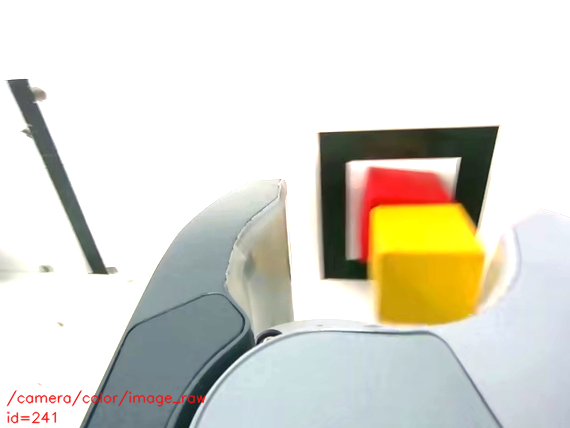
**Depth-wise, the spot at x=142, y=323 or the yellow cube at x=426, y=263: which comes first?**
Measured from the camera, the closer of the spot at x=142, y=323 and the yellow cube at x=426, y=263 is the spot at x=142, y=323.

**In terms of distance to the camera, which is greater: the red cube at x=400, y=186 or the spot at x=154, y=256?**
Of the red cube at x=400, y=186 and the spot at x=154, y=256, the one farther from the camera is the spot at x=154, y=256.

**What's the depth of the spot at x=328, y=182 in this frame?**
Looking through the camera, the spot at x=328, y=182 is about 8.3 inches away.

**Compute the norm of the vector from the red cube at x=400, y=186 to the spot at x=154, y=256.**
A string stretched from the red cube at x=400, y=186 to the spot at x=154, y=256 would measure 7.2 inches.

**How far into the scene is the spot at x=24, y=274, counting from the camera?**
The camera sees the spot at x=24, y=274 at a depth of 11.7 inches.

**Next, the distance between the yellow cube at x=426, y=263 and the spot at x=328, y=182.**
The Euclidean distance from the yellow cube at x=426, y=263 to the spot at x=328, y=182 measures 3.5 inches.

